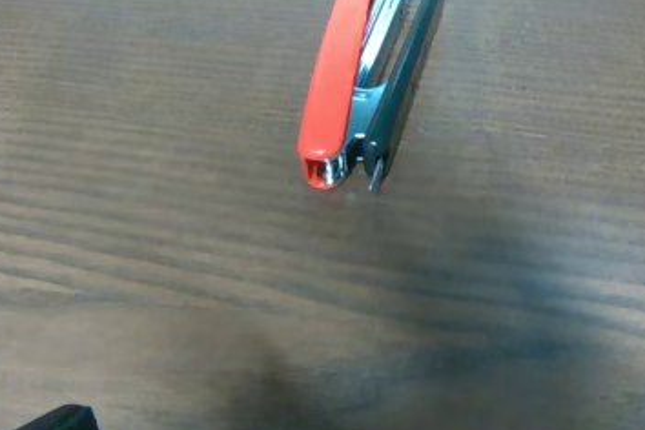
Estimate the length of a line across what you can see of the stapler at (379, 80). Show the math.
True span: about 3.7 cm
Edges: (318, 61), (413, 91)
Span in the image = sqrt((413 - 318)^2 + (91 - 61)^2) = 100 px
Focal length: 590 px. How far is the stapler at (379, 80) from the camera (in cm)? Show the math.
Depth = focal length * true span / span in the image = 590 * 3.7 / 100 = 21.8 cm
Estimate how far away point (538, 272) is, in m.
0.191
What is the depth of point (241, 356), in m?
0.183
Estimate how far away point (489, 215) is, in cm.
20.2
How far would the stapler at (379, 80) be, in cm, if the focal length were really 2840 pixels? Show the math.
Depth = focal length * true span / span in the image = 2840 * 3.7 / 100 = 105.1 cm
